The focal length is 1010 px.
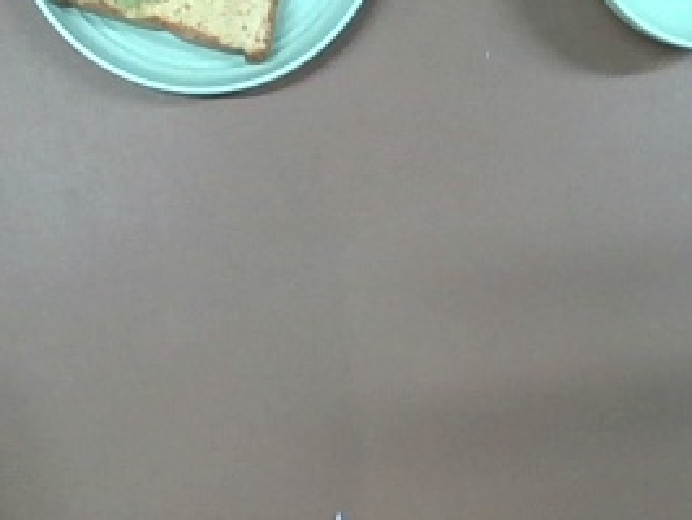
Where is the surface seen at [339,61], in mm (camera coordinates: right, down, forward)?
(-4, -108, 555)

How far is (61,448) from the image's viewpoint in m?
0.558

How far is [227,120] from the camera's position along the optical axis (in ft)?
1.816

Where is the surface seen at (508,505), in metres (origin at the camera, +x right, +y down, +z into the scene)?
(0.093, 0.141, 0.573)

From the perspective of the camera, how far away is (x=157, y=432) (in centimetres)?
56.0

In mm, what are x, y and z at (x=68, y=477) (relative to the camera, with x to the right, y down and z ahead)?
(-156, 123, 559)

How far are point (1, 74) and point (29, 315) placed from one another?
13.2 cm

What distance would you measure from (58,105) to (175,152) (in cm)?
6.8

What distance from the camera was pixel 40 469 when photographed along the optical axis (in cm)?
55.8

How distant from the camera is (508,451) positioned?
1.875ft

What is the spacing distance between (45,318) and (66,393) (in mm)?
44

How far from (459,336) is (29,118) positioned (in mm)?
265

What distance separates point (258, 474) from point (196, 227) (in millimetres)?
143

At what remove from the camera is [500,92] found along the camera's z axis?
56.1cm

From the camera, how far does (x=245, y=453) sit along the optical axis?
0.564 meters

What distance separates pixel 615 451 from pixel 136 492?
0.897 ft

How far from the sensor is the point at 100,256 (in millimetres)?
554

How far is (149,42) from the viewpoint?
541mm
